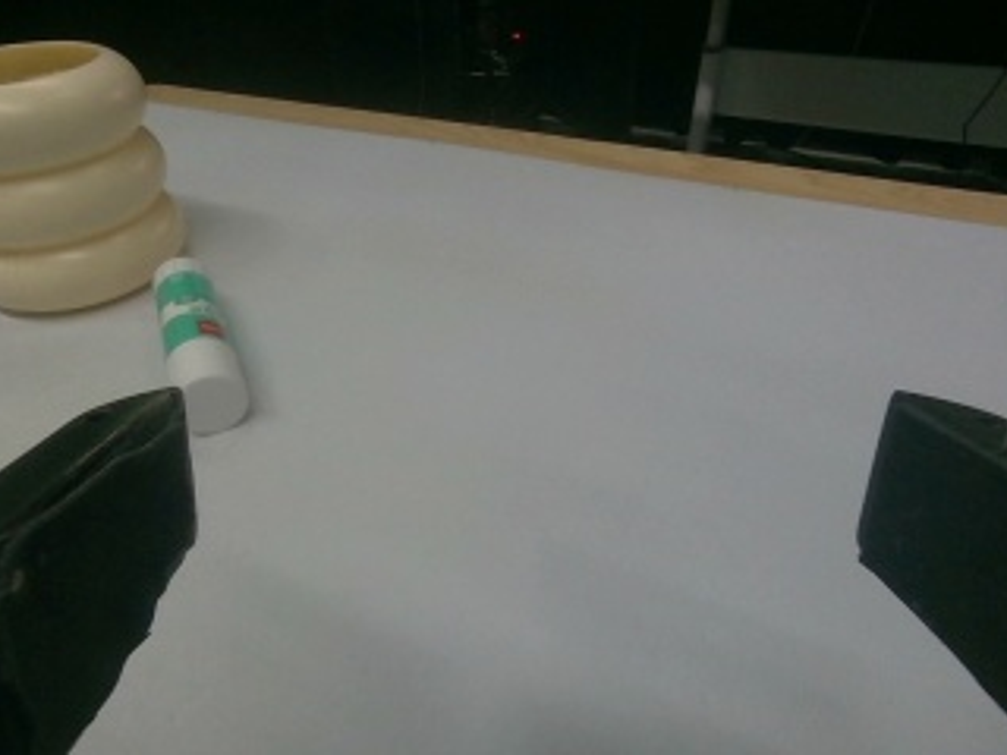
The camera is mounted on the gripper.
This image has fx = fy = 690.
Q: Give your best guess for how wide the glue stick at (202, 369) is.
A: 2.1 cm
